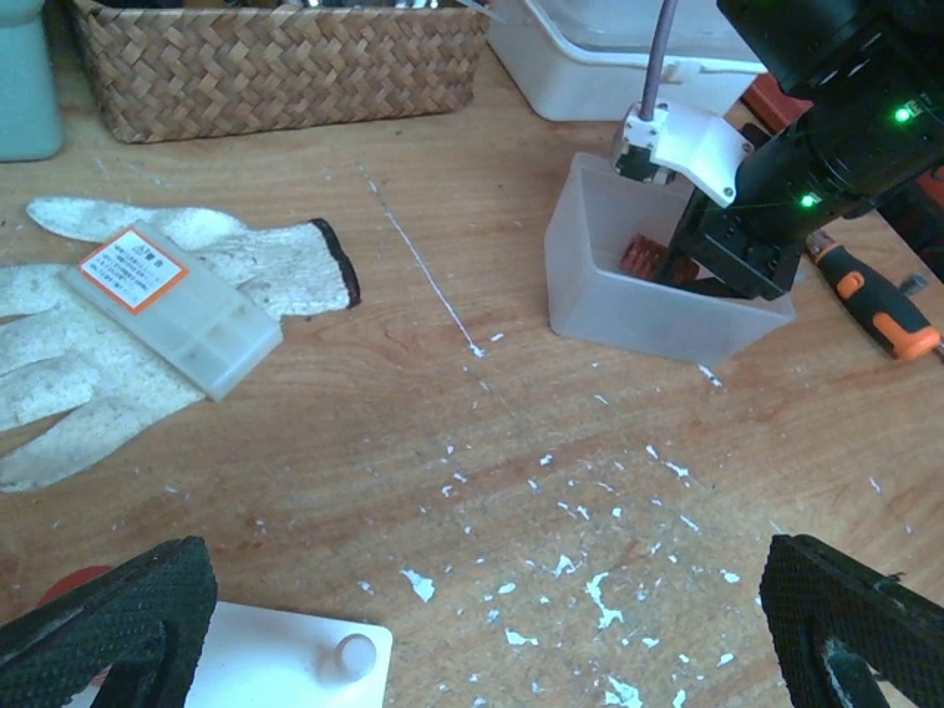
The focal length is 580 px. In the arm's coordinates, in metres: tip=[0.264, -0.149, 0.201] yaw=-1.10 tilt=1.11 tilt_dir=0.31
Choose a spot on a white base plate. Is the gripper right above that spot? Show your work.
White base plate: at (260, 652)
Where the gripper would land: (378, 667)
Gap right in the picture: about -0.039 m
Gap up in the picture: about 0.012 m
Picture right, in the arm's axes = (cos(yaw), sin(yaw)) = (cos(-1.10), sin(-1.10)) = (0.454, -0.891)
Picture up, in the arm's axes = (-sin(yaw), cos(yaw)) = (0.891, 0.454)
Move = gap right * picture right + gap up * picture up = -0.039 * (0.454, -0.891) + 0.012 * (0.891, 0.454) = (-0.007, 0.040) m
Target = tip + move = (0.264, -0.149) + (-0.007, 0.040) = (0.257, -0.109) m
Length of the move = sqrt((-0.007)^2 + 0.040^2) = 0.041 m
Lined up (within 0.02 m)? 0.041 >= 0.02, so no
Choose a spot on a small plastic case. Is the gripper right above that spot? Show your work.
Small plastic case: at (139, 279)
Where the gripper would land: (378, 667)
Gap right in the picture: about -0.133 m
Gap up in the picture: about 0.171 m
Picture right, in the arm's axes = (cos(yaw), sin(yaw)) = (cos(-1.10), sin(-1.10)) = (0.454, -0.891)
Picture up, in the arm's axes = (-sin(yaw), cos(yaw)) = (0.891, 0.454)
Move = gap right * picture right + gap up * picture up = -0.133 * (0.454, -0.891) + 0.171 * (0.891, 0.454) = (0.092, 0.196) m
Target = tip + move = (0.264, -0.149) + (0.092, 0.196) = (0.356, 0.047) m
Length of the move = sqrt(0.092^2 + 0.196^2) = 0.217 m
Lined up (within 0.02 m)? 0.217 >= 0.02, so no
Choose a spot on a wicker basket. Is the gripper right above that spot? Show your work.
Wicker basket: at (174, 74)
Where the gripper would land: (378, 667)
Gap right in the picture: about -0.151 m
Gap up in the picture: about 0.299 m
Picture right, in the arm's axes = (cos(yaw), sin(yaw)) = (cos(-1.10), sin(-1.10)) = (0.454, -0.891)
Picture up, in the arm's axes = (-sin(yaw), cos(yaw)) = (0.891, 0.454)
Move = gap right * picture right + gap up * picture up = -0.151 * (0.454, -0.891) + 0.299 * (0.891, 0.454) = (0.198, 0.270) m
Target = tip + move = (0.264, -0.149) + (0.198, 0.270) = (0.462, 0.121) m
Length of the move = sqrt(0.198^2 + 0.270^2) = 0.335 m
Lined up (within 0.02 m)? 0.335 >= 0.02, so no
